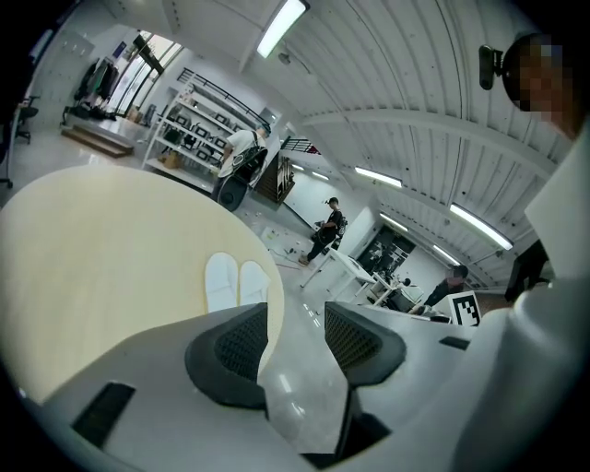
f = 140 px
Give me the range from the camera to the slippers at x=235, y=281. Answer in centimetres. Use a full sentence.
Measured from the camera, the slippers at x=235, y=281 is 38.0 cm away.

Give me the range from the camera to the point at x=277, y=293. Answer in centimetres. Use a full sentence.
Measured from the camera, the point at x=277, y=293 is 47.1 cm away.

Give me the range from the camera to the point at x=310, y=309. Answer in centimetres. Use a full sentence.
Measured from the camera, the point at x=310, y=309 is 179.8 cm away.

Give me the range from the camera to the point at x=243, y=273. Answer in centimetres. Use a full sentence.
Measured from the camera, the point at x=243, y=273 is 43.2 cm away.

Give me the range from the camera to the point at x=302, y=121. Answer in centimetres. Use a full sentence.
Measured from the camera, the point at x=302, y=121 is 306.2 cm away.

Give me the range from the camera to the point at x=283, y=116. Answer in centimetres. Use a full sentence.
Measured from the camera, the point at x=283, y=116 is 286.4 cm away.

